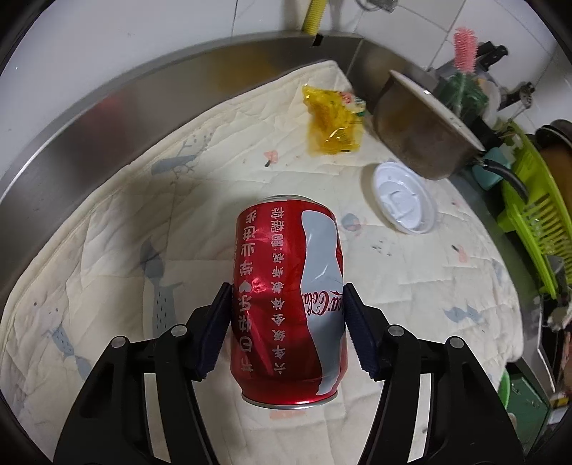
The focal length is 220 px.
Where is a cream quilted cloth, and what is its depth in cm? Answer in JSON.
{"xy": [118, 221], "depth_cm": 13.1}
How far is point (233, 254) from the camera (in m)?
0.168
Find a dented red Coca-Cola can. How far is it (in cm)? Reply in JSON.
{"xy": [286, 297], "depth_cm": 9.6}
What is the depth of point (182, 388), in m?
0.046
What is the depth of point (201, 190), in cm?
18.3
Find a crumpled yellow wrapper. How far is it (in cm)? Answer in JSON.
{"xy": [333, 121], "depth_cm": 21.8}
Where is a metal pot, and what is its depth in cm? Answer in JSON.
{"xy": [422, 132], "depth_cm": 22.2}
